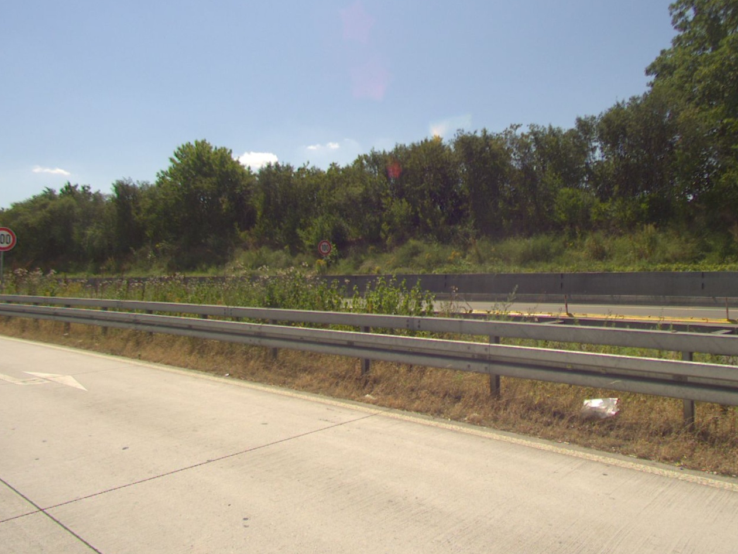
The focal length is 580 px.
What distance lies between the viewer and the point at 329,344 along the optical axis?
7.71 m

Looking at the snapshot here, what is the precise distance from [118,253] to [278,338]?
1663 inches

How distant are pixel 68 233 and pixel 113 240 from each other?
567cm

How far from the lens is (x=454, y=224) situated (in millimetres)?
28912

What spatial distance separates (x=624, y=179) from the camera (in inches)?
943

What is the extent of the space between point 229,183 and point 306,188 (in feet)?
25.5

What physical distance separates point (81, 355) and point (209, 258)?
93.7 feet

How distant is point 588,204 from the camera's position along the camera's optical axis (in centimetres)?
2389

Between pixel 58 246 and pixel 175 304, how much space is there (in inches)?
1764

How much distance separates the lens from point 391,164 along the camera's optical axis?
104 feet

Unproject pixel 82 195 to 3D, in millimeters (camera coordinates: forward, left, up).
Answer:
(50868, 23902, 6675)

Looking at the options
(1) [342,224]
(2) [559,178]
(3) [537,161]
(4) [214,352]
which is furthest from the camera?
(1) [342,224]

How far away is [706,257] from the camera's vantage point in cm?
1909

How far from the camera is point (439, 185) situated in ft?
96.7

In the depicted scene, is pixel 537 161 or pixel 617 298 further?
pixel 537 161

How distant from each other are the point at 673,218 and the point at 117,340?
19201 millimetres

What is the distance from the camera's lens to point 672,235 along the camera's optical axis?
20.3 meters

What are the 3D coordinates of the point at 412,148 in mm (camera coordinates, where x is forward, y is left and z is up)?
(30363, -2303, 6540)

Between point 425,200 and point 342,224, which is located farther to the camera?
point 342,224

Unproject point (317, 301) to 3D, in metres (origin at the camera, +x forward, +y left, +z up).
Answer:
(10.30, 0.88, -0.41)

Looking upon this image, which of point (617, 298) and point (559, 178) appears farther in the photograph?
point (559, 178)

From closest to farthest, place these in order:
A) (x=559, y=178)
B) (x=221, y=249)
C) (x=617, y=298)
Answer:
(x=617, y=298) → (x=559, y=178) → (x=221, y=249)

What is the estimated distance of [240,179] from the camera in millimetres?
41790
